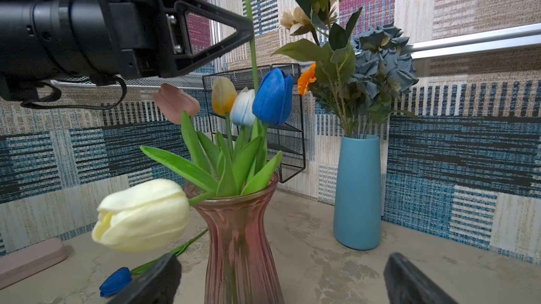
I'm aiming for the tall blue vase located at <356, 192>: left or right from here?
right
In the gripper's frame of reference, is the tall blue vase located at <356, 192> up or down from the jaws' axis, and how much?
down 17.8cm
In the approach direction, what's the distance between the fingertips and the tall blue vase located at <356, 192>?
27.4cm
